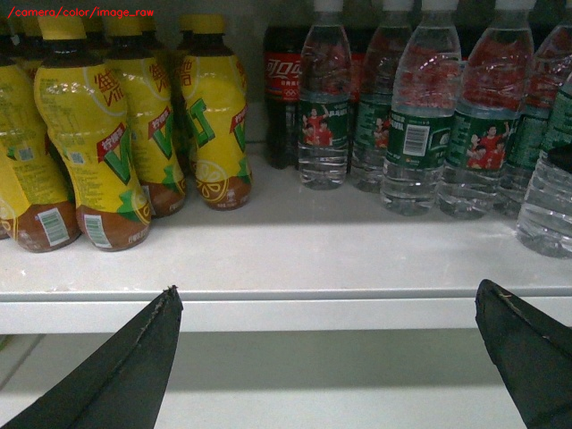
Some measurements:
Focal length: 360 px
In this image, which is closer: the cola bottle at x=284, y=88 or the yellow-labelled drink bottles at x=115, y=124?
The yellow-labelled drink bottles
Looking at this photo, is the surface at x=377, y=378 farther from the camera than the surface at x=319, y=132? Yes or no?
Yes
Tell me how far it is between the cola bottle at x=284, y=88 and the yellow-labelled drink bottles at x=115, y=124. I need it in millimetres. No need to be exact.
230 mm
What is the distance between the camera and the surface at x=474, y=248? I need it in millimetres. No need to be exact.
362 mm
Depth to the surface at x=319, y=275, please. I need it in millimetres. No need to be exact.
327 mm
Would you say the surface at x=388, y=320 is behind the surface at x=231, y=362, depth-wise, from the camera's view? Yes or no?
No
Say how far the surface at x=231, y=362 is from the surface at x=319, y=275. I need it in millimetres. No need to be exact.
291 mm
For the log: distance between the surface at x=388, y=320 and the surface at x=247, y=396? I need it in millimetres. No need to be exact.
280 mm
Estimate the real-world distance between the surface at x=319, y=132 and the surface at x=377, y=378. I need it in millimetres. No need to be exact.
355 mm
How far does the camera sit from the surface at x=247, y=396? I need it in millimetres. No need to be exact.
492 mm
